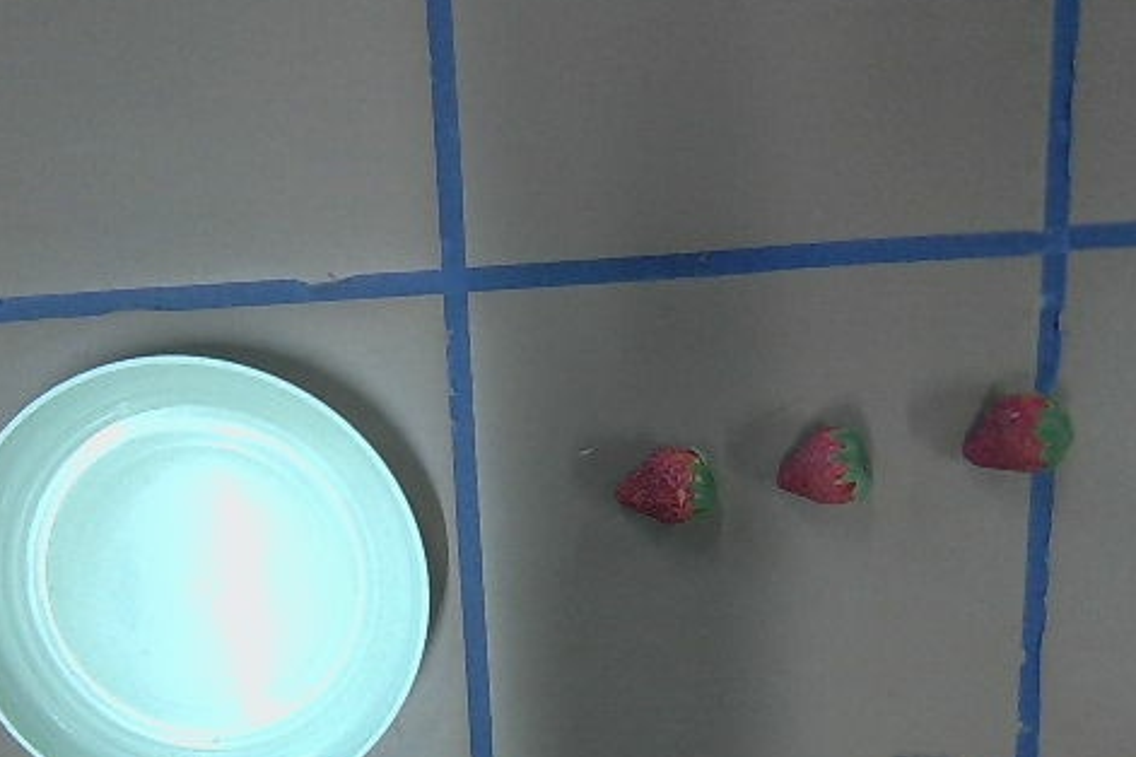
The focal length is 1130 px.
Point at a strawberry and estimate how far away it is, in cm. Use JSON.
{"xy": [671, 488], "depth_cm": 44.2}
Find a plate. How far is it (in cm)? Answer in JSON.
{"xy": [189, 570], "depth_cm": 47.6}
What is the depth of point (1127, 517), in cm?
46.7
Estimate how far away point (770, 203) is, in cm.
44.2
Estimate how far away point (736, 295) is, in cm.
45.0
